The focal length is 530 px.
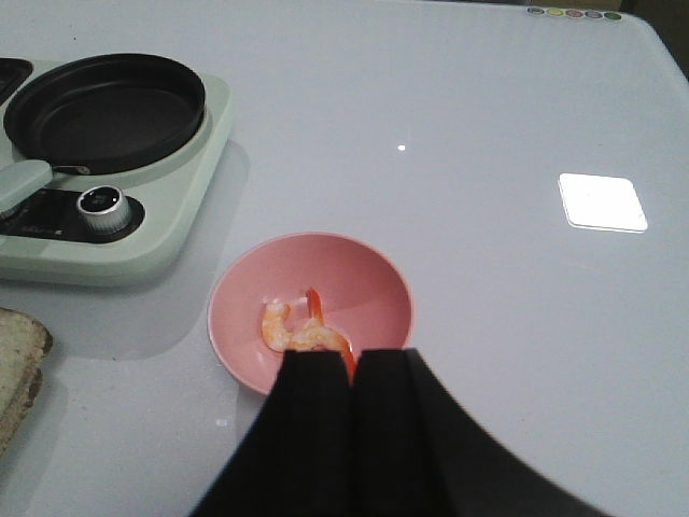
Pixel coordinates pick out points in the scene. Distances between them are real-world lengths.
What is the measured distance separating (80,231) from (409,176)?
30.8 cm

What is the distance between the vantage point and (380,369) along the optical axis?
3.95 inches

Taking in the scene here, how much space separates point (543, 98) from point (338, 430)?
0.65 m

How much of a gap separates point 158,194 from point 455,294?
9.94 inches

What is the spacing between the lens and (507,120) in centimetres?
61.6

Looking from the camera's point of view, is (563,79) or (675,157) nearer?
(675,157)

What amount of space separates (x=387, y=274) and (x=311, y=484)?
0.31m

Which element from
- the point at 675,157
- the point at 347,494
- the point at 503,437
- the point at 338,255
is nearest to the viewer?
the point at 347,494

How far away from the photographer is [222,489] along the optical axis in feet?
0.23

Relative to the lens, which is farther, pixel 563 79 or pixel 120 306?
pixel 563 79

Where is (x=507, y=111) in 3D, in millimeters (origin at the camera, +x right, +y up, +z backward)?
(196, 159, -628)

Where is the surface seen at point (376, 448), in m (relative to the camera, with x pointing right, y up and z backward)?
(0.005, -0.031, -0.080)

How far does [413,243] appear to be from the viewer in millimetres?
476

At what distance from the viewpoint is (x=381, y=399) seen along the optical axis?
0.09 meters

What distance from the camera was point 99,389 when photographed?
372mm

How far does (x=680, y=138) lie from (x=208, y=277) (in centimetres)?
53.7

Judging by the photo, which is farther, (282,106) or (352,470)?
(282,106)

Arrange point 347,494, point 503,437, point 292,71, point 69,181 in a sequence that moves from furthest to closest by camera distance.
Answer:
point 292,71 → point 69,181 → point 503,437 → point 347,494

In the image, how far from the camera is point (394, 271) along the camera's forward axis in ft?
1.23

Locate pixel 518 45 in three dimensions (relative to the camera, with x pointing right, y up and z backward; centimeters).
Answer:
(24.6, 27.8, -74.3)

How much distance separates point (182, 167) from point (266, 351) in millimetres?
175

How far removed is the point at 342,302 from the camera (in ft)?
1.32

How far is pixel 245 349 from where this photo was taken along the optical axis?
0.37 meters
